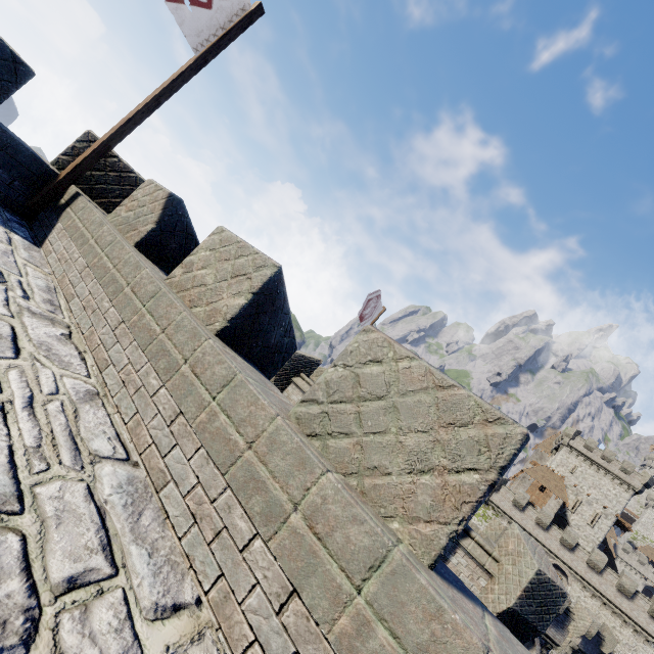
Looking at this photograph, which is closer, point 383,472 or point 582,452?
point 383,472

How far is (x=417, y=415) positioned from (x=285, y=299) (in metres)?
2.03

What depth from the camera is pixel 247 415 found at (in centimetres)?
236

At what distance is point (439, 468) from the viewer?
2.02m

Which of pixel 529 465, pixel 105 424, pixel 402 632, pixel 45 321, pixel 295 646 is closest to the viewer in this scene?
pixel 402 632

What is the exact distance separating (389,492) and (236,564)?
1.01m

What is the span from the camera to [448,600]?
1604mm

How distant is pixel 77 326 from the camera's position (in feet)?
12.2

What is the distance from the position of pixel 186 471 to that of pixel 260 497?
65 cm

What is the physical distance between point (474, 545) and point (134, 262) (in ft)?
36.2

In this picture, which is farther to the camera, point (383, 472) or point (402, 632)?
point (383, 472)

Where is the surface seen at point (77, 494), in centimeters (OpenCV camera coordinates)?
(-143, 96, 188)

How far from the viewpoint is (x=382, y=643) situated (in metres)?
1.53

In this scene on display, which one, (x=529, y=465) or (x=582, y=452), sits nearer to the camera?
(x=582, y=452)

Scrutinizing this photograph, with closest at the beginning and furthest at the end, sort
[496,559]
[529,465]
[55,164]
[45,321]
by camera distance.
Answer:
[45,321] → [55,164] → [496,559] → [529,465]

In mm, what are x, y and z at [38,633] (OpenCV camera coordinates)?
(-1091, 1157, 1236)

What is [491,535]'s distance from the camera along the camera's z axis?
56.6 feet

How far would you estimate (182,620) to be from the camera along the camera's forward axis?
5.61ft

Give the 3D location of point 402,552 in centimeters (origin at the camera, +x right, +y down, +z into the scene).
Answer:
(39, 117, 170)

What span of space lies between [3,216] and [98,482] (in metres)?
5.48

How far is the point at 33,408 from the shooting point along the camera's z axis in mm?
2182

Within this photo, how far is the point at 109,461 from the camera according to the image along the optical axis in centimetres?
230

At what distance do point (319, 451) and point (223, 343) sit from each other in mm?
1515
